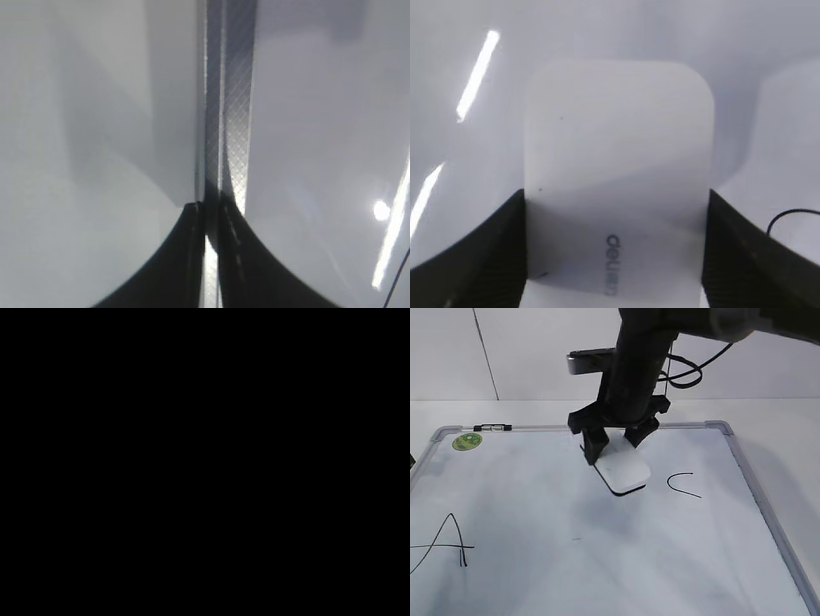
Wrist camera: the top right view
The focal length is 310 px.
| the surface at (x=755, y=46) vs the surface at (x=601, y=223) closest | surface at (x=601, y=223) |
| closer to camera (the eraser at (x=616, y=180) vs the surface at (x=780, y=136)) | eraser at (x=616, y=180) |
| depth of the surface at (x=590, y=147) (cm) | 10.3 |
| closest to lens, the surface at (x=573, y=251) or the surface at (x=776, y=141) | surface at (x=573, y=251) |
| camera depth of the surface at (x=672, y=185) (cm) | 10.2 |
